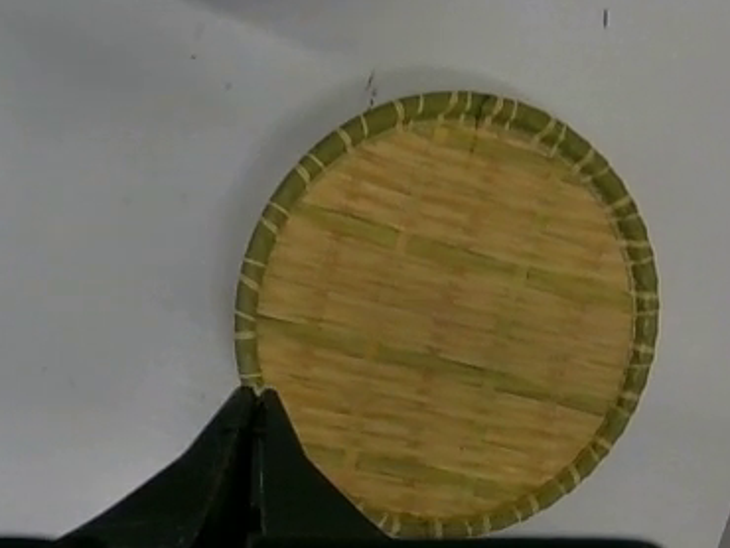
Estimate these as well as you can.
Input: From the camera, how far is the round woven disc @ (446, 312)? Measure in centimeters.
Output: 32.0 cm
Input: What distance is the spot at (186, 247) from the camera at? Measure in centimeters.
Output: 29.7 cm
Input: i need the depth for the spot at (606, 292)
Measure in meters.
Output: 0.333 m
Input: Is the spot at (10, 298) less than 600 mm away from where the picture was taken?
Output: yes
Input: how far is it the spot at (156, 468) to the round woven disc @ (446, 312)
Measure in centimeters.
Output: 13.3 cm
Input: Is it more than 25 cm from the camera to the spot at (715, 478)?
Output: yes
